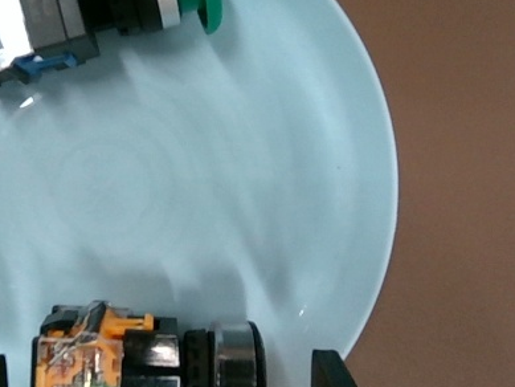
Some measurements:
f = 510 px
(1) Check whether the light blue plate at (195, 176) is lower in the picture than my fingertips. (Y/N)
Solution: N
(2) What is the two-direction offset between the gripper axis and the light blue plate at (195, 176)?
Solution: right by 10mm; up by 59mm
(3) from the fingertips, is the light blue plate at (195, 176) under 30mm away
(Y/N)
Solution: N
